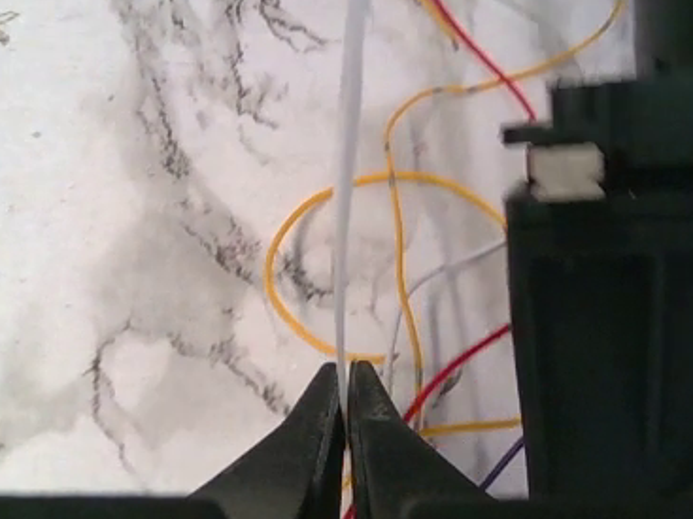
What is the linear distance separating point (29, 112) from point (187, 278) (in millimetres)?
64

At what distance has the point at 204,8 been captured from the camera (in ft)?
0.739

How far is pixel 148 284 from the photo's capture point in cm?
20.2

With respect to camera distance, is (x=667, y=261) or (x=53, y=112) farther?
(x=53, y=112)

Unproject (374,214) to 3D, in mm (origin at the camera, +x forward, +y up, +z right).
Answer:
(218, 13, 8)

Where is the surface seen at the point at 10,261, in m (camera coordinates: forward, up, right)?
(0.197, -0.001, -0.089)

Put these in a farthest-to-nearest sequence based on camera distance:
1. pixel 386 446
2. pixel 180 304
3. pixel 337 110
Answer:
pixel 337 110 > pixel 180 304 > pixel 386 446

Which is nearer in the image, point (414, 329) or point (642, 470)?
point (642, 470)

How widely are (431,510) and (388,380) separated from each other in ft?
0.569

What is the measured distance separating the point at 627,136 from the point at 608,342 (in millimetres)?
46

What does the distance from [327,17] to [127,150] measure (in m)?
0.074

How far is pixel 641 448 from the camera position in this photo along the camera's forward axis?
5.44 inches

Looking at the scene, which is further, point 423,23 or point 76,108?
point 423,23

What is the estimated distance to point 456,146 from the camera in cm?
22.8

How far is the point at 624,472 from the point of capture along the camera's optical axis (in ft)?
0.462

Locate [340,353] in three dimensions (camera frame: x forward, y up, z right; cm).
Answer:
(19.5, -2.5, -0.1)

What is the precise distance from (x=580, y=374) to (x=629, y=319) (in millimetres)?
14

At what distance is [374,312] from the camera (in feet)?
0.690

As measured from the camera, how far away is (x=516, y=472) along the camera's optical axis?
0.205 meters

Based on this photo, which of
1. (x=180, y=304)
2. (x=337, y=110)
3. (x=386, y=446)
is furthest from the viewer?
(x=337, y=110)

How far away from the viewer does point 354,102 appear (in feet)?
0.741

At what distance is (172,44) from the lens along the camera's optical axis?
0.221m
